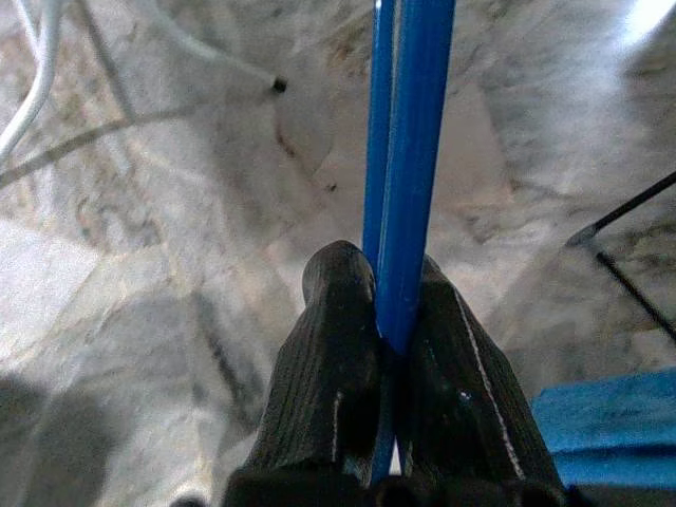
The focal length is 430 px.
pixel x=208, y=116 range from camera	861 millimeters
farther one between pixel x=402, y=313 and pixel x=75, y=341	Pixel x=75, y=341
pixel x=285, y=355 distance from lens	62 millimeters
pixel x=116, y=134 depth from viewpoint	815 millimeters
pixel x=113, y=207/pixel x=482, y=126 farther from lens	Pixel x=482, y=126
